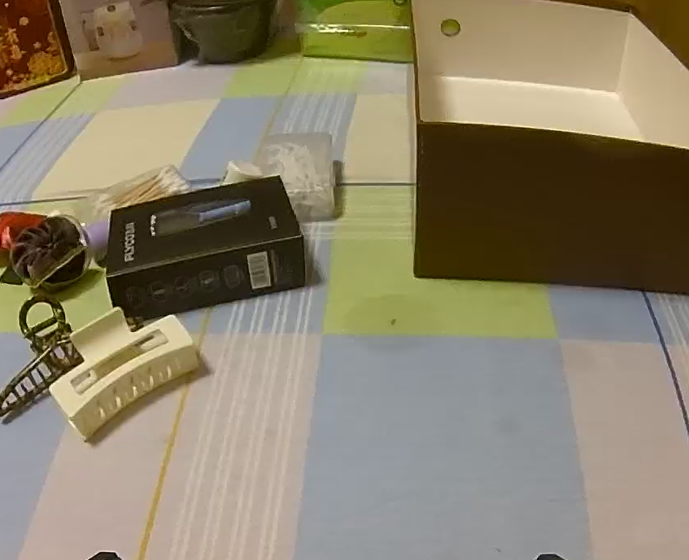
- Which one is more in the foreground, the surface at (413, 536) or the surface at (207, 386)?
- The surface at (413, 536)
- How far off is the surface at (87, 273) from whoever took this picture? (in metres)
- 0.446 m
- What's the range from the camera to the surface at (494, 323)? (in metres)
- 0.389 m
- Is the surface at (560, 216) in excess of 0.3 m from the lens?
- Yes
- How far back from the lens is the surface at (337, 387)? (in metres)
- 0.352 m
